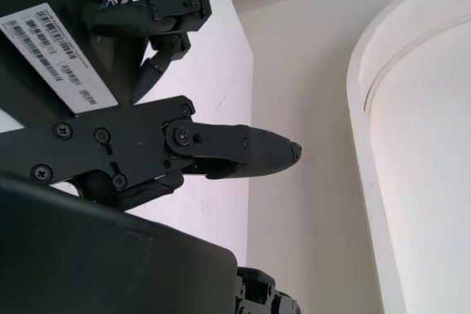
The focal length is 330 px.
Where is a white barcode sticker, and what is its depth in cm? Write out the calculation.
Pixel: (51, 52)
Endpoints: (20, 12), (102, 108)
Size in the image = √((102 - 20)² + (108 - 12)²) = 126 px
Actual size ≈ 8.3 cm
Depth = focal length × actual size / size in the image = 330 × 8.3 / 126 = 21.7 cm
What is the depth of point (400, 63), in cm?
77.3
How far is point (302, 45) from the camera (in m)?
0.91
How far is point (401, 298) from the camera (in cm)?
42.4
